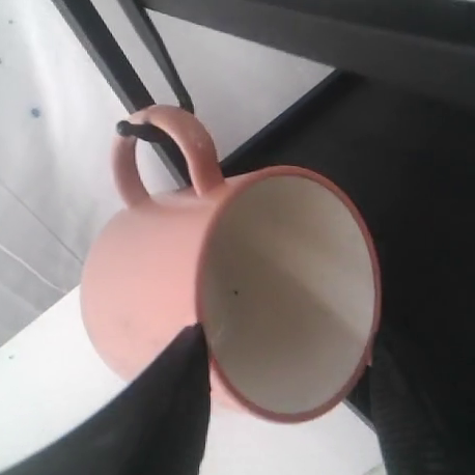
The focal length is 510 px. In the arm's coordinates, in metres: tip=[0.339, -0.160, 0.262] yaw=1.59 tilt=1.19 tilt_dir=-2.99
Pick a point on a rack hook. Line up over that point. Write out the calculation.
Rack hook: at (127, 130)
Where the gripper would land: below the image
Error right in the image ≈ -0.045 m
Error up in the image ≈ 0.078 m
Image right, in the arm's axes = (cos(yaw), sin(yaw)) = (cos(1.59), sin(1.59)) = (-0.019, 1.000)
Image up, in the arm's axes = (-sin(yaw), cos(yaw)) = (-1.000, -0.019)
Move = error right × image right + error up × image up = -0.045 × (-0.019, 1.000) + 0.078 × (-1.000, -0.019) = (-0.077, -0.046) m
Target = tip + move = (0.339, -0.160) + (-0.077, -0.046) = (0.262, -0.206) m
Distance to move = √((-0.077)² + (-0.046)²) = 0.090 m
Lined up before the move (within 0.02 m)? 0.090 ≥ 0.02, so no
